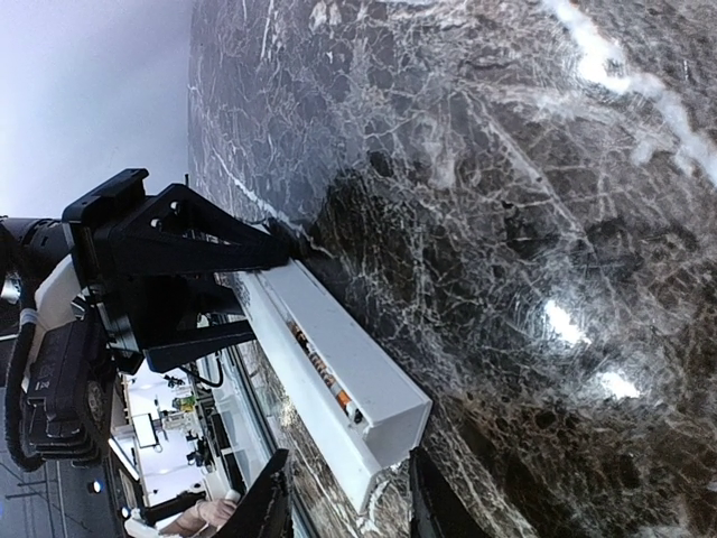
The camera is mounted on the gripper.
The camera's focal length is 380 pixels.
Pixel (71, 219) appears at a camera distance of 13.6 centimeters.
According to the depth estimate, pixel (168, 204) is 17.3 centimeters from the camera.
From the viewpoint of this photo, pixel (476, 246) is 8.4 centimeters away.
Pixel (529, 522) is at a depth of 7.6 centimeters.
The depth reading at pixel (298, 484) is 28.8 centimeters.
